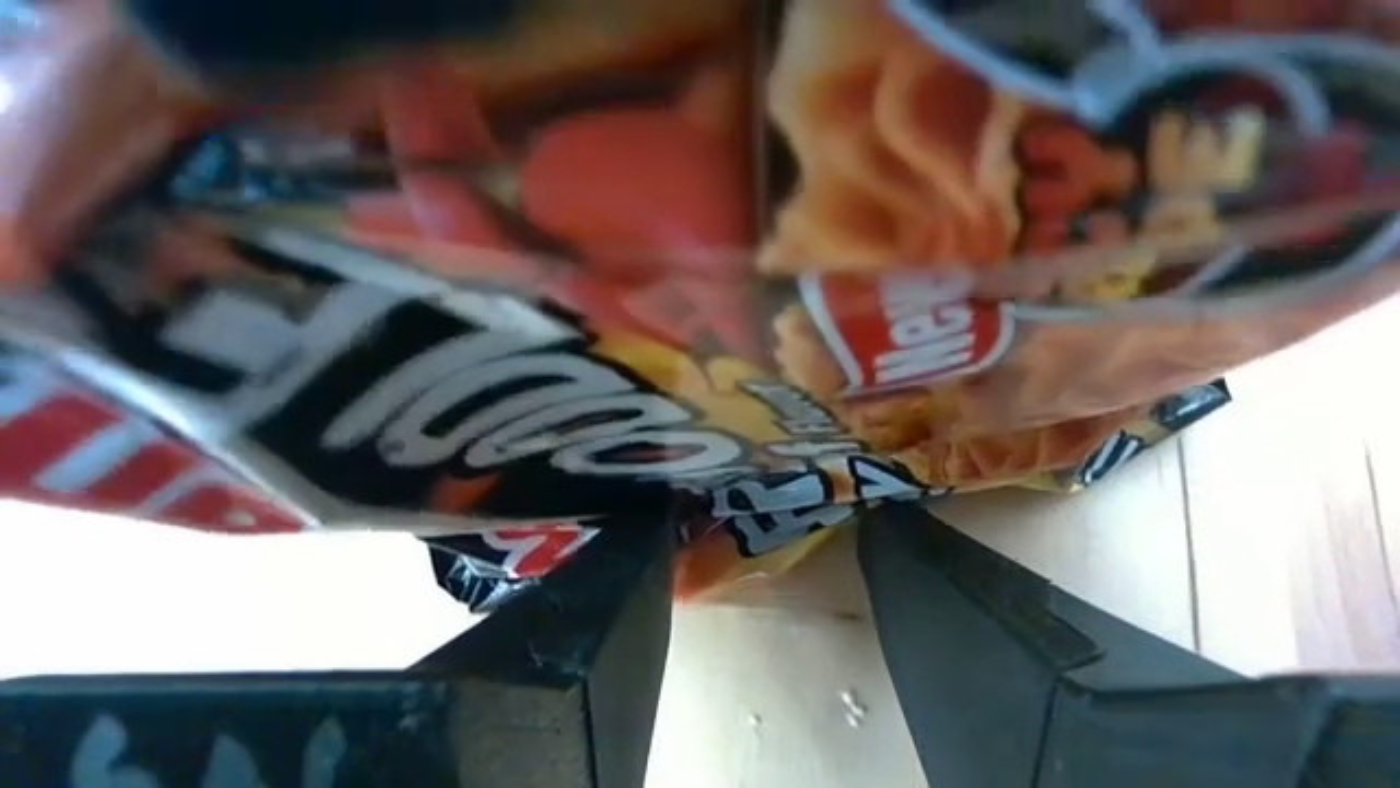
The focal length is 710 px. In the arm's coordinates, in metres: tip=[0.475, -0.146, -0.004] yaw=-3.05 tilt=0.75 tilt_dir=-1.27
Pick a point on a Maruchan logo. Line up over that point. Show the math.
Maruchan logo: pixel (911, 335)
Spot straight below the gripper: (771, 523)
Error right in the picture: about 0.018 m
Error up in the picture: about 0.004 m
Picture right, in the arm's axes = (cos(yaw), sin(yaw)) = (cos(-3.05), sin(-3.05)) = (-0.996, -0.091)
Picture up, in the arm's axes = (-sin(yaw), cos(yaw)) = (0.091, -0.996)
Move = error right * picture right + error up * picture up = 0.018 * (-0.996, -0.091) + 0.004 * (0.091, -0.996) = (-0.018, -0.006) m
New position = tip + move = (0.475, -0.146) + (-0.018, -0.006) = (0.457, -0.152) m
Distance to move = sqrt((-0.018)^2 + (-0.006)^2) = 0.019 m
Lined up before moving (within 0.02 m)? 0.019 < 0.02, so yes
